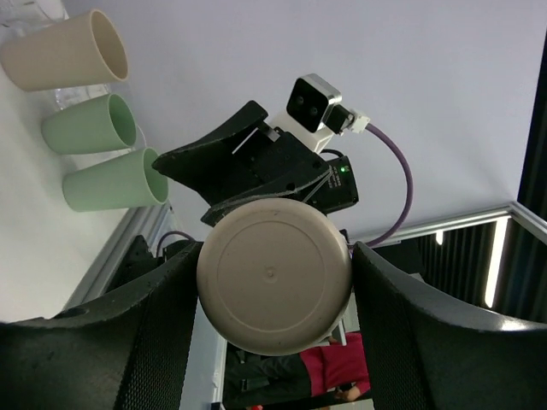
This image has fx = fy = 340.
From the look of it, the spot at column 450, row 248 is 3.802 meters from the camera.
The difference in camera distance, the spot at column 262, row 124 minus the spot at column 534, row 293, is -2.424 meters.
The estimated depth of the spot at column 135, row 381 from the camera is 0.079 meters.
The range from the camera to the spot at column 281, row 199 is 0.125 meters.
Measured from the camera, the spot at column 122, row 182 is 0.459 meters away.
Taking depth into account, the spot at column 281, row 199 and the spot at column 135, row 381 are 0.073 meters apart.
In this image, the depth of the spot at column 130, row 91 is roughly 0.725 meters.
